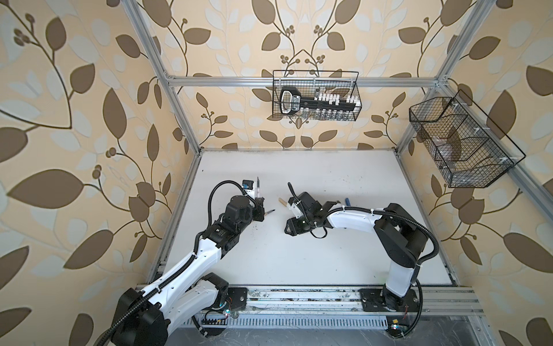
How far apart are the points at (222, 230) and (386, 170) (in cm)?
91.4
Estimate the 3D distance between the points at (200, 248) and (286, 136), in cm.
80.1
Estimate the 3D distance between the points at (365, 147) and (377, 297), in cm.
78.0
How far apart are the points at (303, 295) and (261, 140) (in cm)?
79.4
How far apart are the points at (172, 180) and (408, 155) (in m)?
1.247
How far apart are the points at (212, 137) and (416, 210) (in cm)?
111.0
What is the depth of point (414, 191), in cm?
109.8
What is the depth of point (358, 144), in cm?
123.7
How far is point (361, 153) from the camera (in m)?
1.216
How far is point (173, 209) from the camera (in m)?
1.040
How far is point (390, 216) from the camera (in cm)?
53.4
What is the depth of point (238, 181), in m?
0.706
